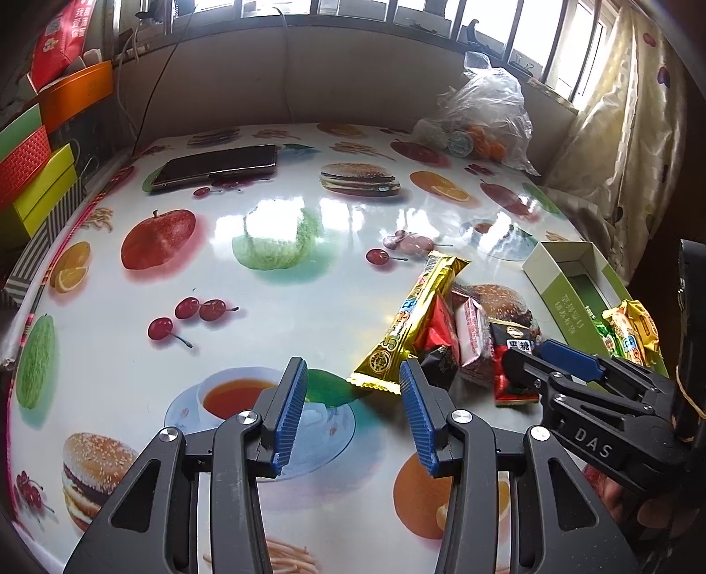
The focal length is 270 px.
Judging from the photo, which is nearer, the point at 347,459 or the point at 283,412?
the point at 283,412

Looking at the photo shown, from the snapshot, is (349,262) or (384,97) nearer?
(349,262)

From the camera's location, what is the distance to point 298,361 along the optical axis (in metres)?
0.114

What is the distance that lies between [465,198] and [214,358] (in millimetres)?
324

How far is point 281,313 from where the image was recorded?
17.5cm

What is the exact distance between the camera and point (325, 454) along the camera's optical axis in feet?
0.413

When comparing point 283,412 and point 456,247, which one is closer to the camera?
point 283,412

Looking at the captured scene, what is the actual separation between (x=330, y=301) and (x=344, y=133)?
34.5cm

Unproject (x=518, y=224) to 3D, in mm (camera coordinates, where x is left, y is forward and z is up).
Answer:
(-216, 294, 92)

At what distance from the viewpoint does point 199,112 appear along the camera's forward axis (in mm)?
357

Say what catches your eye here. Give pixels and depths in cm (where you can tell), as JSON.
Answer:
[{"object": "long gold bar", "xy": [415, 316], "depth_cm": 16.0}, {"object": "clear plastic bag", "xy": [481, 119]}, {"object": "phone", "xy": [216, 166], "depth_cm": 27.2}]

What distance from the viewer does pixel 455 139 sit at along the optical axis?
0.391 m

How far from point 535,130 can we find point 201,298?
79.4 centimetres

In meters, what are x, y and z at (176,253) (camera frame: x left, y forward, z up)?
(0.148, 0.194, 0.036)

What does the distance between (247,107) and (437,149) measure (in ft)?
1.161

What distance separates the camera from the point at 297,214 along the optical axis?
0.240 meters

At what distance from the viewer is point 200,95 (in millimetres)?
333

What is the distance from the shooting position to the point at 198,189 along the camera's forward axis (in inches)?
9.96
